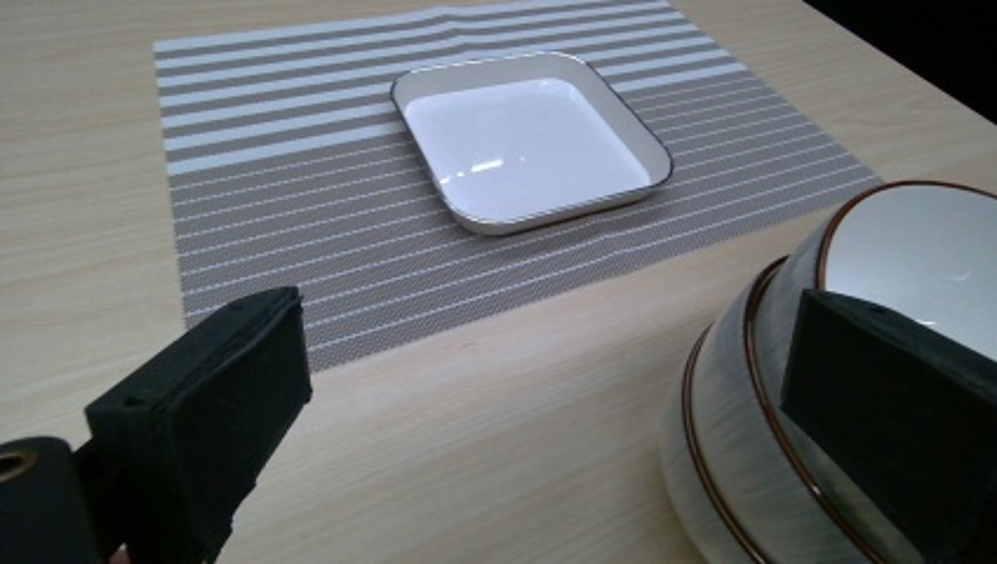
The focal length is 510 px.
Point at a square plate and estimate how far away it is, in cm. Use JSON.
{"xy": [542, 151], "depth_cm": 33.9}
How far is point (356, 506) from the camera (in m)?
0.201
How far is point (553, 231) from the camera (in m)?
0.298
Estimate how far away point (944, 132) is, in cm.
41.4
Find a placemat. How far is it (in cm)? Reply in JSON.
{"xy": [309, 210], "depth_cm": 28.8}
